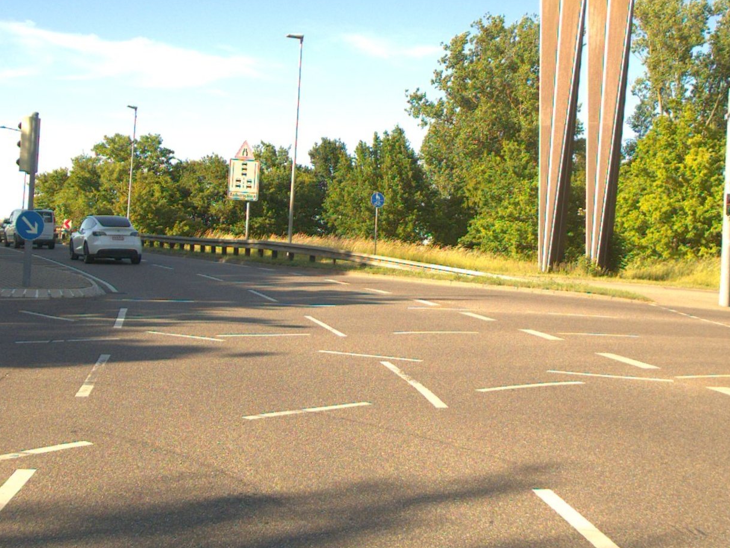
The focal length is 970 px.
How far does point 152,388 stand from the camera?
9.50m

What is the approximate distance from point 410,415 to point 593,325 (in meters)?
10.5

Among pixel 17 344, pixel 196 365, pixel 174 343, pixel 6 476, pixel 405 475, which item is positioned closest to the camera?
pixel 6 476

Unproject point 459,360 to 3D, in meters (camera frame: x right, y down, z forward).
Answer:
(1.21, 1.05, 12.62)

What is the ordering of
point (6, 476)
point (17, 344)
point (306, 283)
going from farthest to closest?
point (306, 283) > point (17, 344) > point (6, 476)

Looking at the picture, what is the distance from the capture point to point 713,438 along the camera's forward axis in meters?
7.96

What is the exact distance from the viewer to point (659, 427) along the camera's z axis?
839 cm

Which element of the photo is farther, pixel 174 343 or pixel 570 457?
pixel 174 343

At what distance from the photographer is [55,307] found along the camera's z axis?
17.2m

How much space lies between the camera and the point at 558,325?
1802 cm

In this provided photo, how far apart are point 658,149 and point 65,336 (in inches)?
2509

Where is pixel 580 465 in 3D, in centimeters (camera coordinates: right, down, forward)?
(149, 127, 690)

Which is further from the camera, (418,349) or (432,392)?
(418,349)

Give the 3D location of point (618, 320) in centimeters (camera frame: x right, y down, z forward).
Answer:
(511, 88, 1997)

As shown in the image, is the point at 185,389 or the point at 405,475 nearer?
the point at 405,475

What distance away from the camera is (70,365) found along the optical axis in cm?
1082

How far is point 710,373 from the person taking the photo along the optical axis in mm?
12013

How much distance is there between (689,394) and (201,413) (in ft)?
16.8

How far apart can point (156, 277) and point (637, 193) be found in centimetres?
5390

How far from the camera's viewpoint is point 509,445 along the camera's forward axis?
749 centimetres

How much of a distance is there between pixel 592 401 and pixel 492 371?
207 cm

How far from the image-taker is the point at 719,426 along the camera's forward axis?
8528mm

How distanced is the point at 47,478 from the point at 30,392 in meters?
3.30
